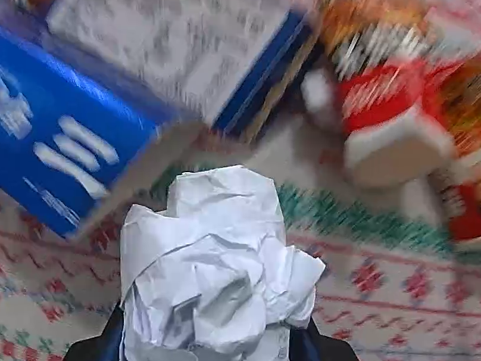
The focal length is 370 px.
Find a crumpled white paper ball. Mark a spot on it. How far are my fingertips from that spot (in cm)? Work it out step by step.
Where the fingertips would meet: pixel (210, 315), depth ≈ 13.1 cm
Crumpled white paper ball: pixel (218, 319), depth ≈ 8.6 cm
Ahead = object depth − fingertip depth = 8.6 − 13.1 = -4.5 cm
Right of the fingertips ≈ 0.2 cm
Down from the fingertips ≈ -1.1 cm
Total distance = √(ahead² + right² + down²) = √((-4.5)² + 0.2² + (-1.1)²) = 4.6 cm
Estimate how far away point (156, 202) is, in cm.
14.3
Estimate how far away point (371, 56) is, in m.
0.12
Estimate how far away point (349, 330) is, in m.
0.14
